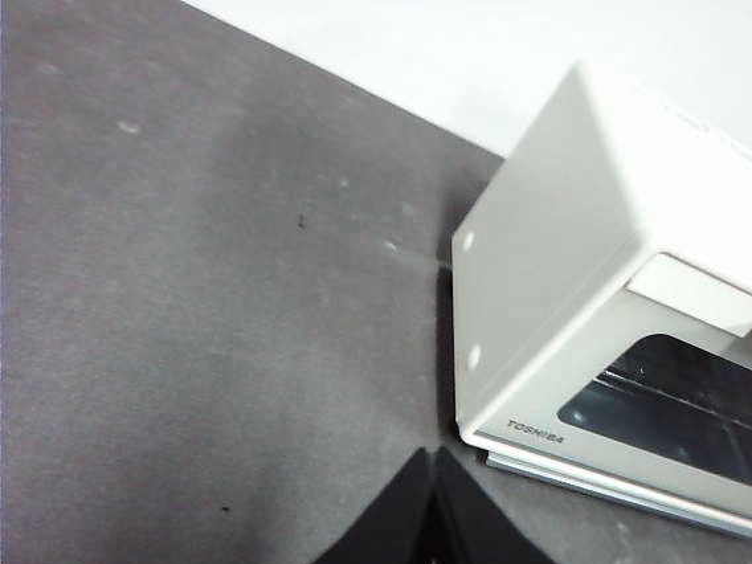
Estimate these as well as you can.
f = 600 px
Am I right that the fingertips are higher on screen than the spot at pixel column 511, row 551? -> Yes
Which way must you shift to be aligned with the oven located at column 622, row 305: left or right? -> Right
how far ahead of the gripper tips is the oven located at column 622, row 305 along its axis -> ~17.2 cm
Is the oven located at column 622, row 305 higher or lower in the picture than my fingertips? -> Higher
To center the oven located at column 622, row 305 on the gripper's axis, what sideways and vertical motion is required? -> Right by 9.1 cm; down by 2.5 cm
